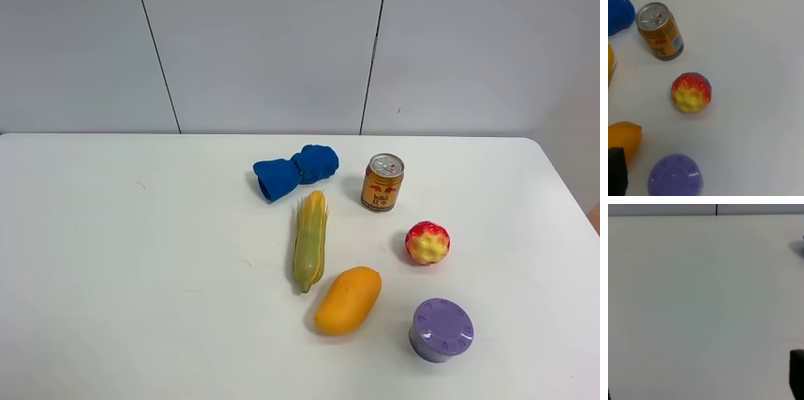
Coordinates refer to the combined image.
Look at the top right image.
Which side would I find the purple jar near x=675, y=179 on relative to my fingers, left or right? left
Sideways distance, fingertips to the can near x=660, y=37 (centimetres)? 9.7 cm left
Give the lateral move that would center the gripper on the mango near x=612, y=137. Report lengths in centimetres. 15.5 cm left
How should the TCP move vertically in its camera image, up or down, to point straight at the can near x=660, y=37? up
